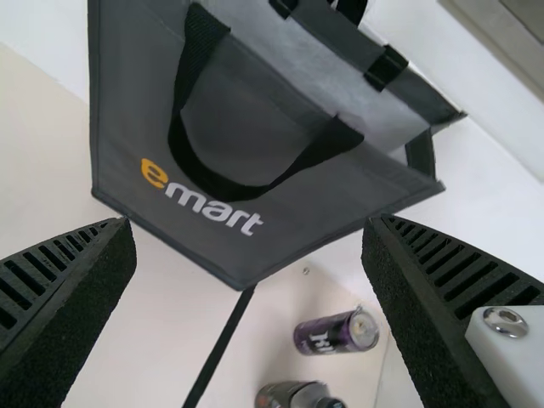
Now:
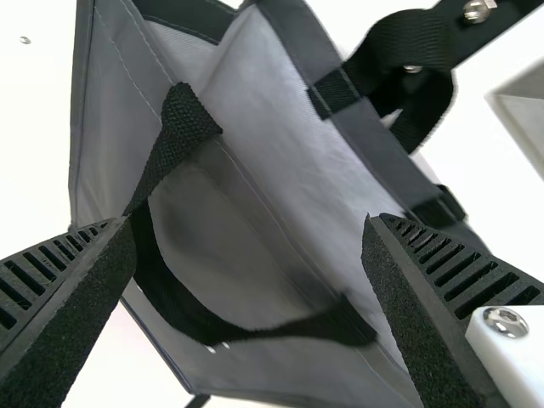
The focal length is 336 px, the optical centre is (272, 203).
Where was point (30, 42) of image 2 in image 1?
out of view
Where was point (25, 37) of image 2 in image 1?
out of view
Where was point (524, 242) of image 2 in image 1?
[463, 87]
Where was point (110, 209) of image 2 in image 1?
[141, 141]
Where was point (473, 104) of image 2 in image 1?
out of view
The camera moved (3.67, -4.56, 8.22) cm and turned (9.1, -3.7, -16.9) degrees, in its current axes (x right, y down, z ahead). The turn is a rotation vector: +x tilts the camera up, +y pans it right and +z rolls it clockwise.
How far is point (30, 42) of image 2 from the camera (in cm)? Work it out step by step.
Same point in image 1: out of view, so can't triangulate
Estimated depth: about 53.1 cm
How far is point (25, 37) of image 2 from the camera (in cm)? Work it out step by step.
Same point in image 1: out of view, so can't triangulate
Estimated depth: about 53.0 cm
